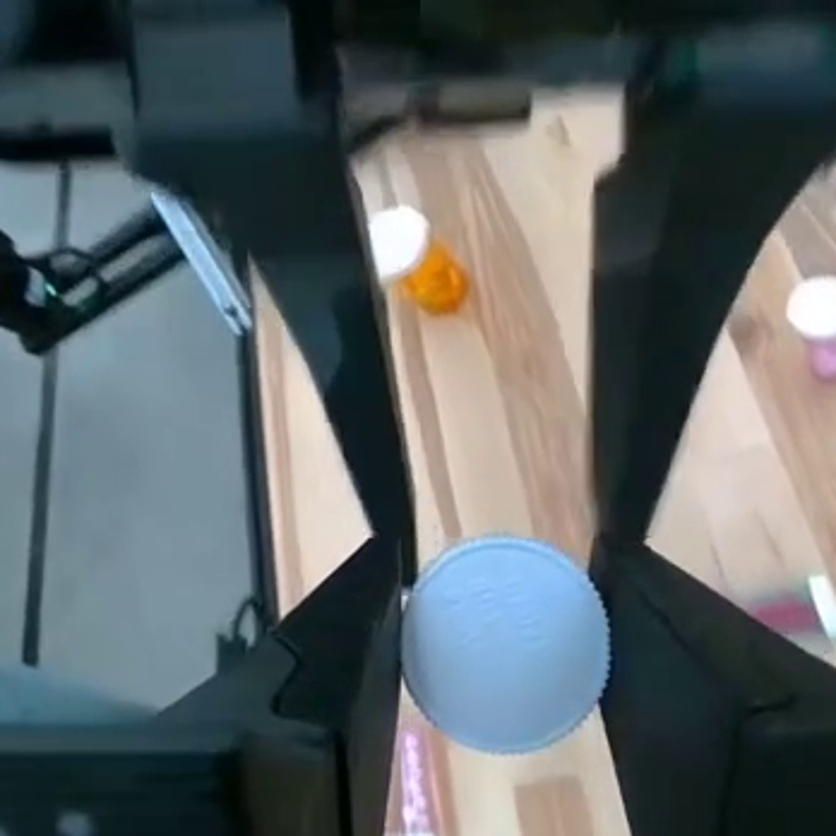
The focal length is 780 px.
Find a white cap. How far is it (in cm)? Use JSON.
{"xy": [505, 625], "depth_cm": 9.4}
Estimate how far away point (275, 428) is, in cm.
57.5
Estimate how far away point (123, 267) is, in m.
0.737
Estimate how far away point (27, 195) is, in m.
2.789
